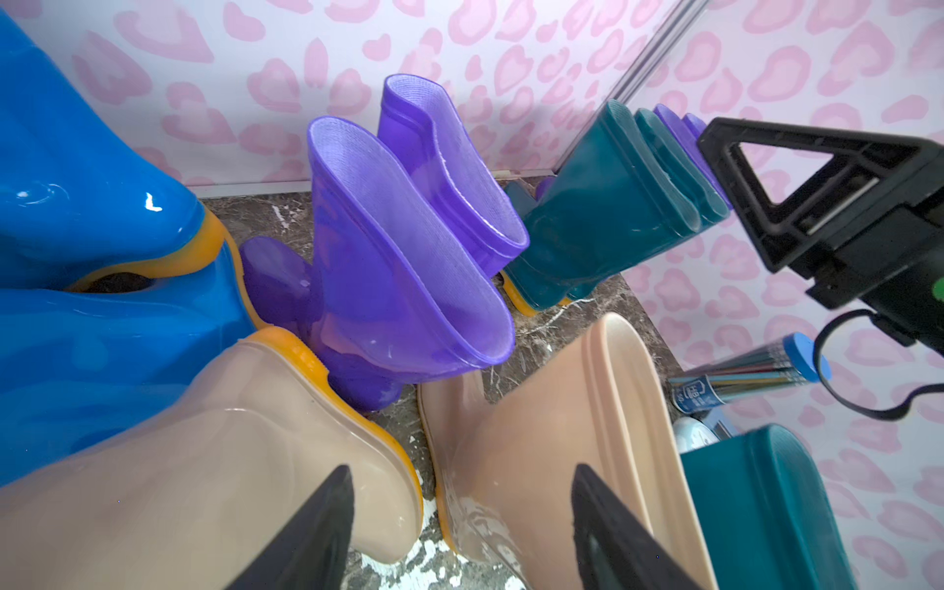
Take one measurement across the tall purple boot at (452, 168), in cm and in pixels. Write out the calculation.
Physical size ≈ 15.8 cm
Edge pixels: (386, 79), (517, 255)
Apparent size = √((517 - 386)² + (255 - 79)²) = 219 px
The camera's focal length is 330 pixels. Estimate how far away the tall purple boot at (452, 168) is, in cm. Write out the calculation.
Depth = focal length · physical size / apparent size = 330 · 15.8 / 219 = 23.8 cm
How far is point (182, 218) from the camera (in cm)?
26.3
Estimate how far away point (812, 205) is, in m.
0.16
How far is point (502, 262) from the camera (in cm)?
23.2
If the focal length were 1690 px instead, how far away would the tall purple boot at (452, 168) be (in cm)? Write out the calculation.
Depth = focal length · physical size / apparent size = 1690 · 15.8 / 219 = 121.9 cm
